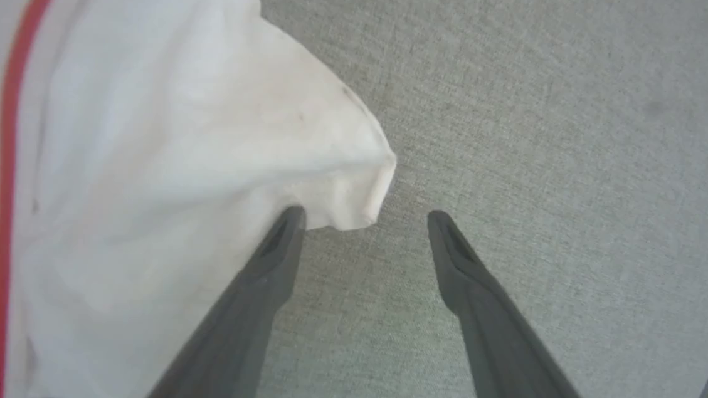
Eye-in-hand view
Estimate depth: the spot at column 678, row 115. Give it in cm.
About 14.2 centimeters from the camera.
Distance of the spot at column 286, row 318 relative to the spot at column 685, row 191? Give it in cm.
Somewhere around 19.8 centimeters.
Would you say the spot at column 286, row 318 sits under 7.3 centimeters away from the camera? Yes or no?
No
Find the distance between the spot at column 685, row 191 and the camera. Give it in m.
Roughly 0.148 meters from the viewpoint.
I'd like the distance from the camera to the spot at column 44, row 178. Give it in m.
Approximately 0.080 meters.
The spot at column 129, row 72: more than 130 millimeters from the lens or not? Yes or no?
No
